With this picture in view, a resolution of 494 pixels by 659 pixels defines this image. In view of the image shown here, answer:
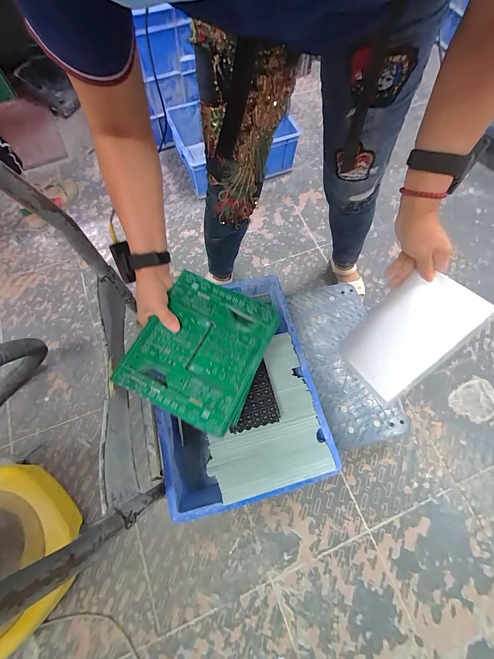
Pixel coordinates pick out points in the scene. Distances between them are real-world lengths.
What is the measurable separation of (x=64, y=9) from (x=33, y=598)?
1.632 ft

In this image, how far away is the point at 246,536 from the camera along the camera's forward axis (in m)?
0.77

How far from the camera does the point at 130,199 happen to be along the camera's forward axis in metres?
0.40

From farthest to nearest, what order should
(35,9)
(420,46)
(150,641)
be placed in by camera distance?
(150,641) → (420,46) → (35,9)

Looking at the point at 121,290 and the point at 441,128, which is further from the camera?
the point at 121,290

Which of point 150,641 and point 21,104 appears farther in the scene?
point 21,104

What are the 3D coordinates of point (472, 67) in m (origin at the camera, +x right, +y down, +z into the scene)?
(0.242, -0.281, 0.287)

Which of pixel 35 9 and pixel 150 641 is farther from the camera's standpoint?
pixel 150 641

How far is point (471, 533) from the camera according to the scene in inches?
31.09

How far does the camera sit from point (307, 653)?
0.70 meters

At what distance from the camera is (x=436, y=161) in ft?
1.18

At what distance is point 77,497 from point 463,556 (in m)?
1.14

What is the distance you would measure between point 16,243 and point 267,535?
1417 mm

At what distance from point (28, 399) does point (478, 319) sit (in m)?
1.21

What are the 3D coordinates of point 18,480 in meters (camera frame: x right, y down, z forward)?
(-0.634, 0.420, 0.743)

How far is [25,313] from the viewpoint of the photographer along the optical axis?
3.278 feet

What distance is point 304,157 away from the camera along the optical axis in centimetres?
132.3

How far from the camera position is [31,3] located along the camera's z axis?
22.0cm

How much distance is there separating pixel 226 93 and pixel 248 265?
64.2 cm

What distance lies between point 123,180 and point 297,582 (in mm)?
1034

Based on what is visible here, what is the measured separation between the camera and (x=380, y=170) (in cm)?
56.3

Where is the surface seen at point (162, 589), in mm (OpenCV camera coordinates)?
(-233, 717, 738)

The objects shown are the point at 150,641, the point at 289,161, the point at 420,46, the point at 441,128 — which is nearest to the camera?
the point at 441,128
